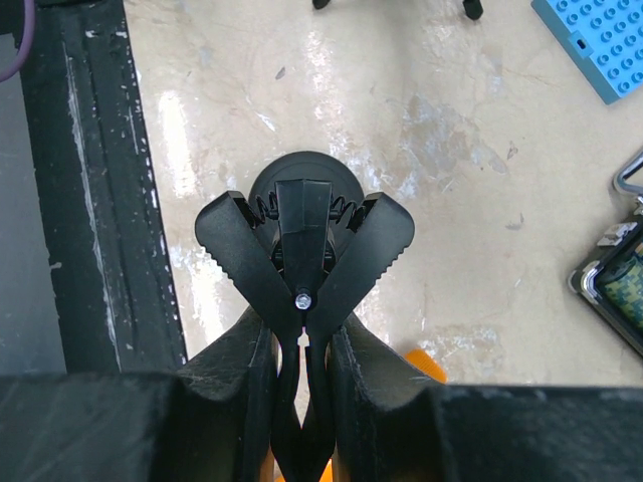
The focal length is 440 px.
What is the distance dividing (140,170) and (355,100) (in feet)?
0.723

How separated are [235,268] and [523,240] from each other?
1.271 ft

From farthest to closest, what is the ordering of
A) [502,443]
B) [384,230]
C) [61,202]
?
[61,202]
[384,230]
[502,443]

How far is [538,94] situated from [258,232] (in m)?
0.418

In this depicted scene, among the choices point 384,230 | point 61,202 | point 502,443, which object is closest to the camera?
point 502,443

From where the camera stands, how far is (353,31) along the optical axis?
434 mm

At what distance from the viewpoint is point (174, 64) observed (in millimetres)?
428

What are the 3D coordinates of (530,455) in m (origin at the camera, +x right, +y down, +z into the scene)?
(0.016, 0.017, 0.034)

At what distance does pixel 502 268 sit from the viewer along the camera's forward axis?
16.70 inches

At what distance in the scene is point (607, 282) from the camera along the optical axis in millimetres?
389

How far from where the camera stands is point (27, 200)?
1.342 ft

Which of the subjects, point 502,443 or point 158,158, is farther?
point 158,158

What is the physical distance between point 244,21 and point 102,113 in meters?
0.167

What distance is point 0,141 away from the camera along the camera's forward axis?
41.1cm

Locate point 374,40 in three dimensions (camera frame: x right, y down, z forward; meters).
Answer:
(0.052, -0.198, 0.434)

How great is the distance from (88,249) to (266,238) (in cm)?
36.0

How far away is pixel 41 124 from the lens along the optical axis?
414mm

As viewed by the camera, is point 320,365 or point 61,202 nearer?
point 320,365

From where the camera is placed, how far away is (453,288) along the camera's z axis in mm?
422

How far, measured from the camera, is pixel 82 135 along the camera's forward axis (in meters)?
0.418

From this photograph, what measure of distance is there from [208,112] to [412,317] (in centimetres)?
28.1

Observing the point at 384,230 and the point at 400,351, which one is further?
the point at 400,351

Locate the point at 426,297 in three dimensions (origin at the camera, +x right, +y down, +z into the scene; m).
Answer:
(0.100, 0.054, 0.421)
